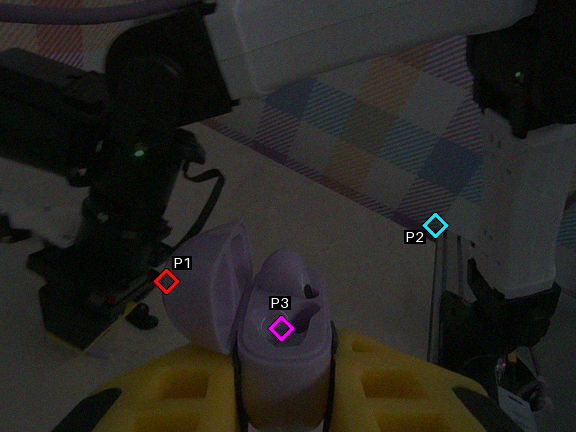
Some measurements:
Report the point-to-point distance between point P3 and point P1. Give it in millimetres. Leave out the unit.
28
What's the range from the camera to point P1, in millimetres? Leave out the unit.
72
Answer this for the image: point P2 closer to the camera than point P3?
No
